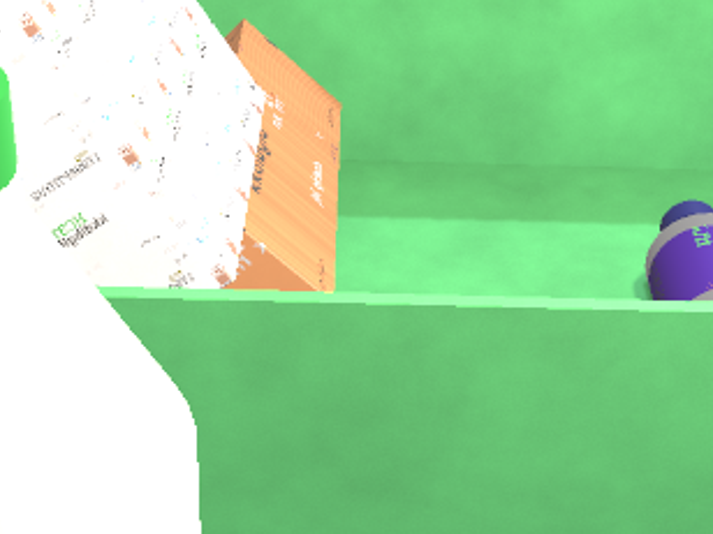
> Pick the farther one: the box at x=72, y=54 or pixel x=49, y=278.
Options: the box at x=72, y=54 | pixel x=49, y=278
the box at x=72, y=54
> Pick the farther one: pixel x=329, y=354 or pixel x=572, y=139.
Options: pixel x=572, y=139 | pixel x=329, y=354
pixel x=572, y=139
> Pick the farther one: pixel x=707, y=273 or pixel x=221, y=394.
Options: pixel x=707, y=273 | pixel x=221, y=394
pixel x=707, y=273
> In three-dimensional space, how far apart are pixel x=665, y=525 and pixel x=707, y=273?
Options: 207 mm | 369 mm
207 mm
